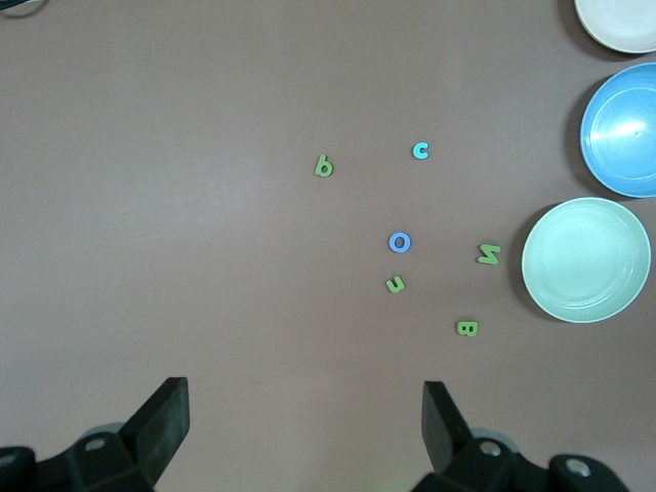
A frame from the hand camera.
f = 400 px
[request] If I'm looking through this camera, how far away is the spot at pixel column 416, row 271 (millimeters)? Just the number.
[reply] 650
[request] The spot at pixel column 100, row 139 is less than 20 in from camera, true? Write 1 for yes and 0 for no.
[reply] 0
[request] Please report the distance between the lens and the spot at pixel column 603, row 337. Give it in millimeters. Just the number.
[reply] 652
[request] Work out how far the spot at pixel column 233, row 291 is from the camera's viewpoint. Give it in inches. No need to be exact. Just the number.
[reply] 26
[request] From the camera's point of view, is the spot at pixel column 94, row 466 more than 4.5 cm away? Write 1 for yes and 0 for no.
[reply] 1
